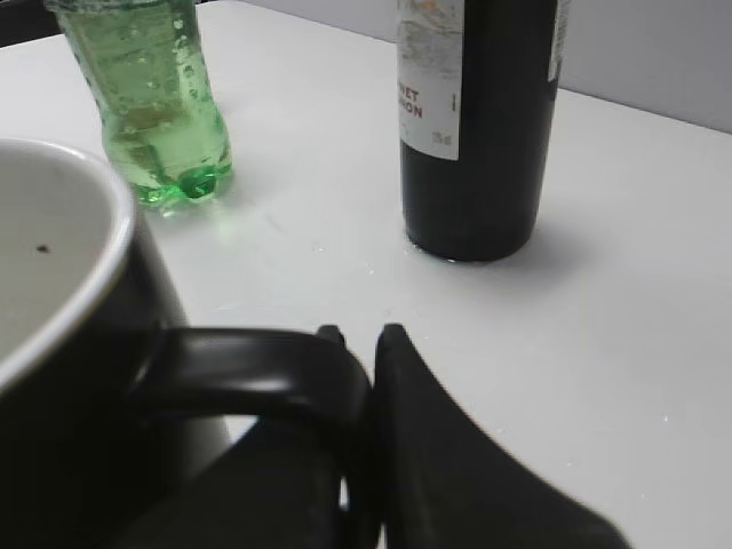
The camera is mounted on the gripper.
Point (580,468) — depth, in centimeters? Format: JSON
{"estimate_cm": 15.4}
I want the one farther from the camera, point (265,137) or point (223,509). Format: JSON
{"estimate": "point (265,137)"}
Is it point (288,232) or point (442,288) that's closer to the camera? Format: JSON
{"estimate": "point (442,288)"}
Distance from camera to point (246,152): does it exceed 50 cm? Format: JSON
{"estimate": false}
